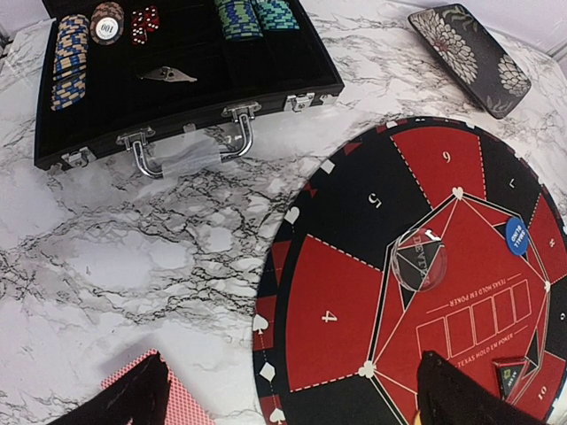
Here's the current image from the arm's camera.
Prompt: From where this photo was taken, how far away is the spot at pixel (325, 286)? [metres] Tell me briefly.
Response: Measured from the camera, the spot at pixel (325, 286) is 0.25 m away.

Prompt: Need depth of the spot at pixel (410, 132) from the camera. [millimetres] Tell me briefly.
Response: The depth of the spot at pixel (410, 132) is 302 mm.

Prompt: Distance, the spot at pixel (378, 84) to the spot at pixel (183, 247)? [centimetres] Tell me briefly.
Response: Straight-line distance, the spot at pixel (378, 84) to the spot at pixel (183, 247): 27 cm.

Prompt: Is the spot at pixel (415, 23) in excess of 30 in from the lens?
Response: no

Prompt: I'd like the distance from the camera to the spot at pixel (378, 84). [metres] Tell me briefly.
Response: The camera sees the spot at pixel (378, 84) at a depth of 0.31 m.

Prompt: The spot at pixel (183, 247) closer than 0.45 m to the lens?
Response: yes

